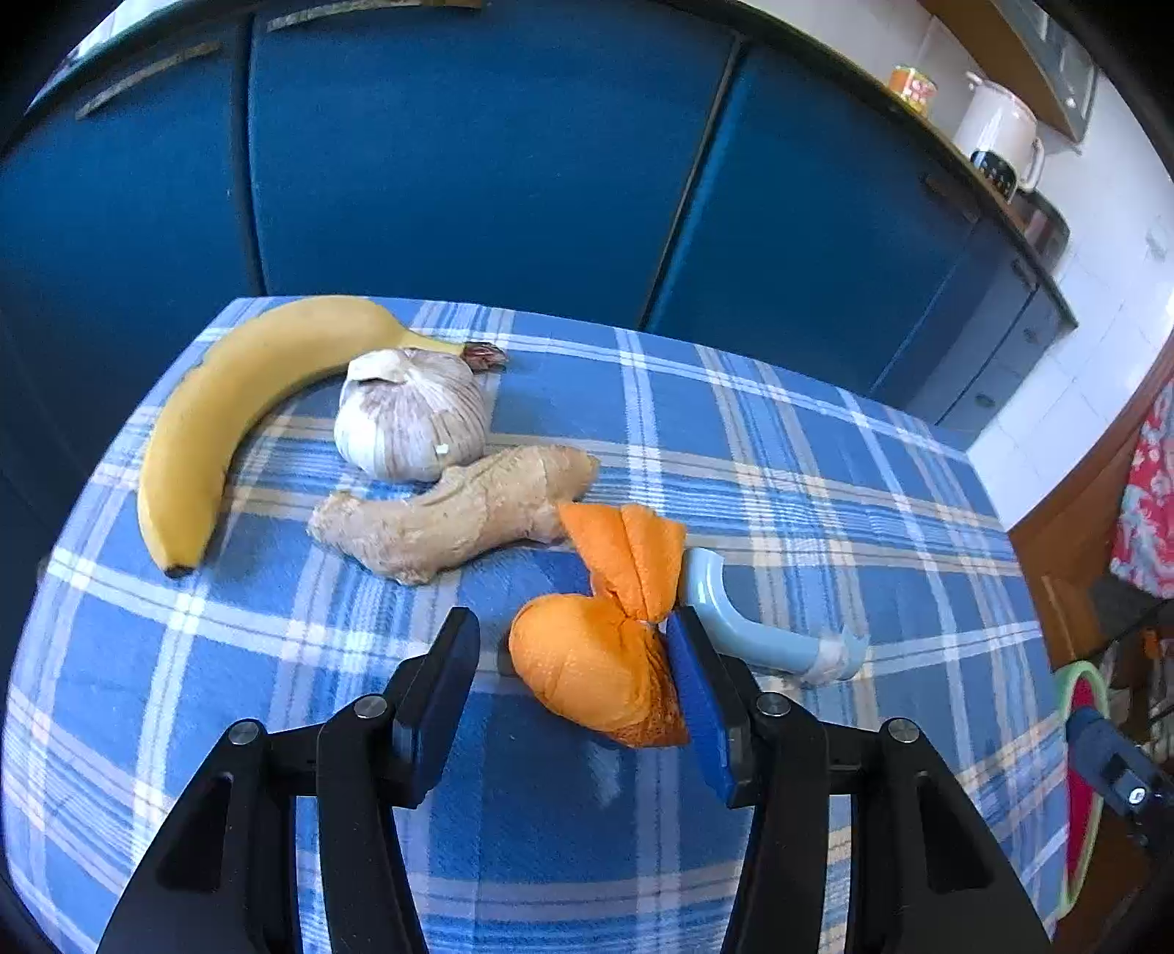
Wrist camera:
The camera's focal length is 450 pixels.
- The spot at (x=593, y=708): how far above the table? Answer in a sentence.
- Its height is 22 millimetres.
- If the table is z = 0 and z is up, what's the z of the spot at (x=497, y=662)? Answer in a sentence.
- It's 0 millimetres up.
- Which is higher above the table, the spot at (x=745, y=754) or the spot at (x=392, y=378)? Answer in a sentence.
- It's the spot at (x=745, y=754).
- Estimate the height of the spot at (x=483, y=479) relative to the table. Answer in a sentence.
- Its height is 21 millimetres.
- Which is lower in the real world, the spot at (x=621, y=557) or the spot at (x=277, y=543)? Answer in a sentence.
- The spot at (x=277, y=543) is lower.
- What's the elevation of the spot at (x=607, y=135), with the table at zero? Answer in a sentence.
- Its height is 81 millimetres.
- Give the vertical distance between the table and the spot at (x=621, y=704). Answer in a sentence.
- It's 25 millimetres up.
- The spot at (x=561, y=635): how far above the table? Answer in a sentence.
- It's 26 millimetres up.
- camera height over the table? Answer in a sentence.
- The camera is at 127 millimetres.
